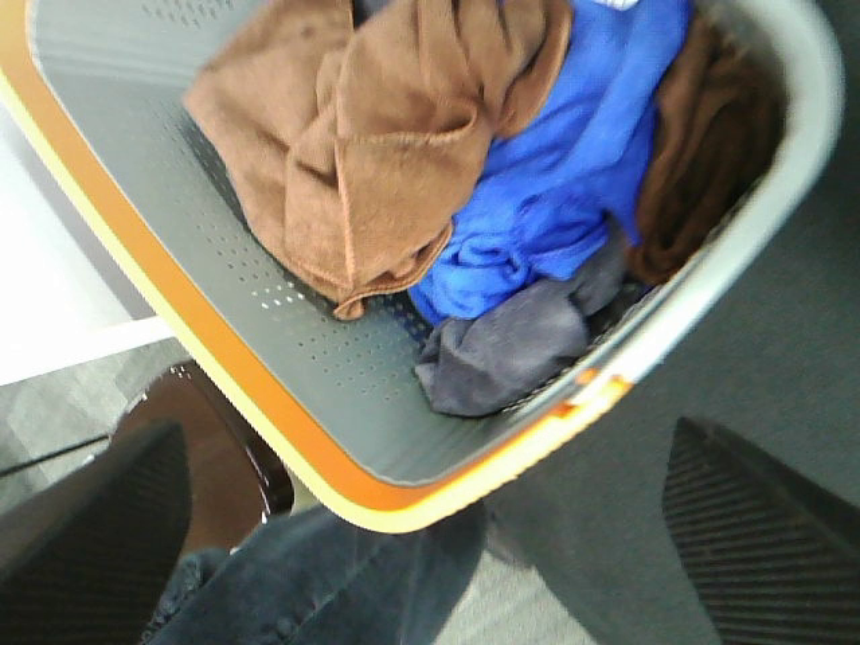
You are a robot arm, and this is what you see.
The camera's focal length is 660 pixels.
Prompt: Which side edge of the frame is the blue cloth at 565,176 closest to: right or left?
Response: Right

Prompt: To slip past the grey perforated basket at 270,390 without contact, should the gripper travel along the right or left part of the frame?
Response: Right

